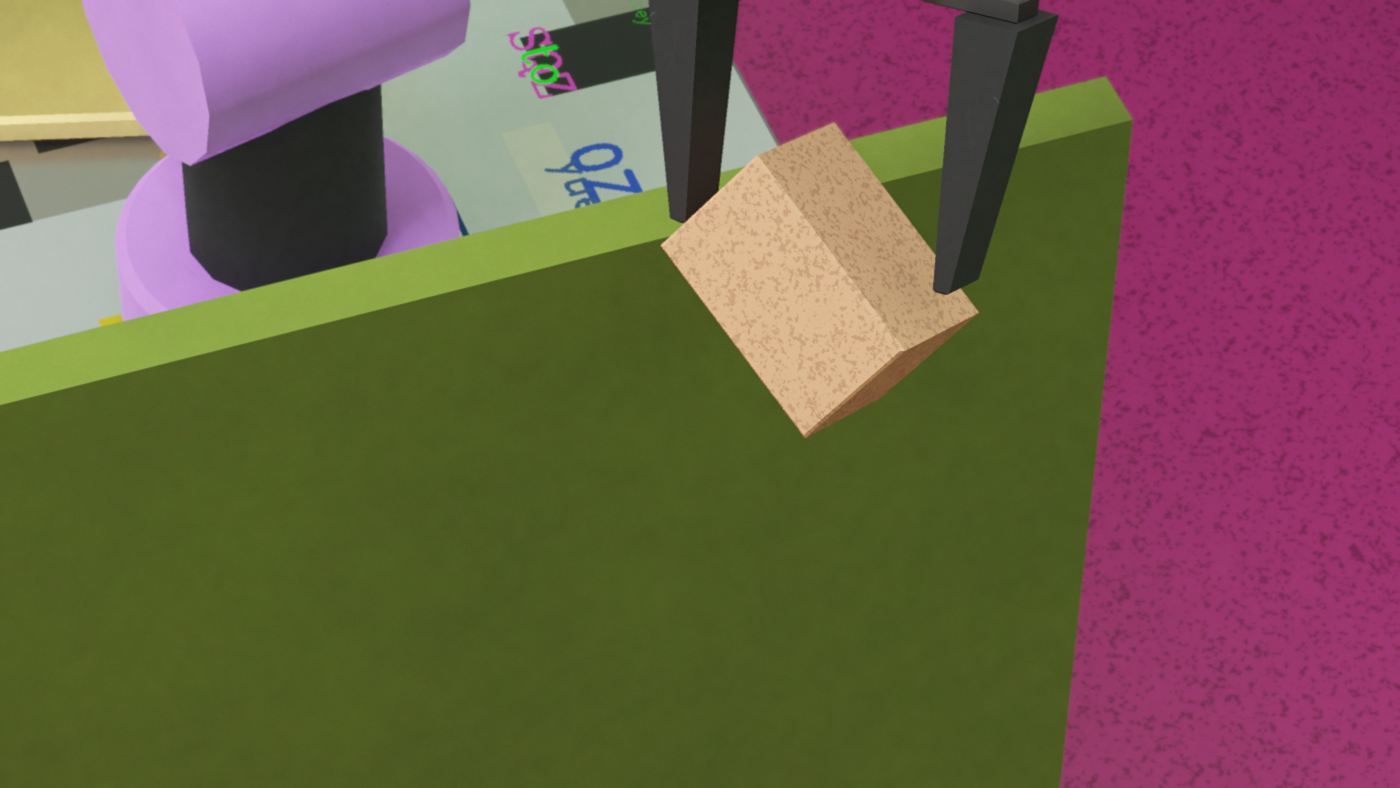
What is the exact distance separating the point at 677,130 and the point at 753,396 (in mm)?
164

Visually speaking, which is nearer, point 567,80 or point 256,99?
point 256,99

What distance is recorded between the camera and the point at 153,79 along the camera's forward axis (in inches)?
63.02

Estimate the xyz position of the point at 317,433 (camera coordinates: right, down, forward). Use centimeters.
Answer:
(-11.1, 1.2, 142.6)

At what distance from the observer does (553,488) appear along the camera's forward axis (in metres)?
1.481

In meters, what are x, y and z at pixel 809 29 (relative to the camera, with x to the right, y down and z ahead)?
(0.066, -0.220, 2.962)

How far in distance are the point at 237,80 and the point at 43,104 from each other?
0.221 metres

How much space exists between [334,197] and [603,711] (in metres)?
0.207

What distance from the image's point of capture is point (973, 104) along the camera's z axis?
1.287 meters

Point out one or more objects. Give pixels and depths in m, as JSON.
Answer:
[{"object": "box", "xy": [817, 278], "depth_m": 1.314}]

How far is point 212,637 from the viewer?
1.473 meters

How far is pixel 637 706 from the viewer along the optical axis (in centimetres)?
157.1

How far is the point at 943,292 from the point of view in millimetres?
1310

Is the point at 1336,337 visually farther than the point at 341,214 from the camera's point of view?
Yes

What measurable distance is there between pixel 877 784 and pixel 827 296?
0.370 meters

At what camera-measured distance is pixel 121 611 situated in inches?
57.10

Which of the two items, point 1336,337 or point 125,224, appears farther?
point 1336,337

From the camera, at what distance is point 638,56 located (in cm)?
181.0
